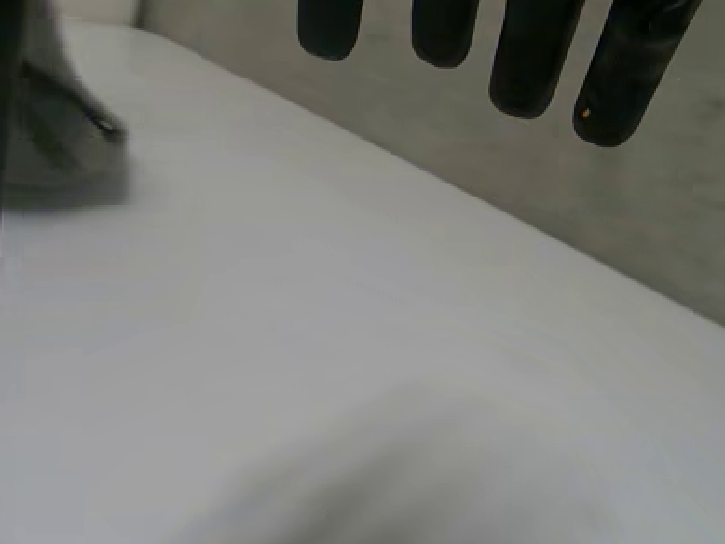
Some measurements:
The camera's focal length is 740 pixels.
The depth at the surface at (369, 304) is 43.1cm.
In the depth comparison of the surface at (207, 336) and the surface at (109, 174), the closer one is the surface at (207, 336).
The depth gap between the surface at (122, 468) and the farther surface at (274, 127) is 44.2cm.
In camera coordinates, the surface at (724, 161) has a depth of 58.0cm.
